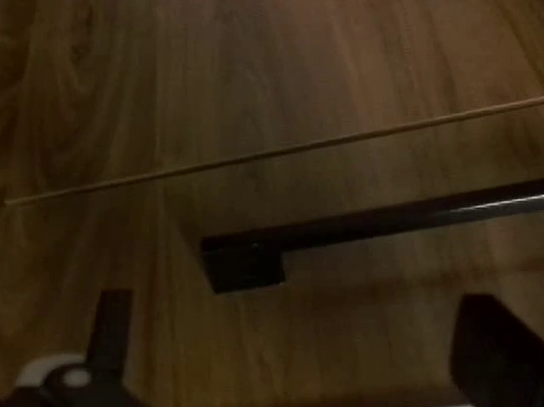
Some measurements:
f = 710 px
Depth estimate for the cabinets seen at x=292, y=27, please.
Approximately 46.8 cm.

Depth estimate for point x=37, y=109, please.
Approximately 44.4 cm.

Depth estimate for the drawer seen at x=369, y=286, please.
Approximately 33.1 cm.

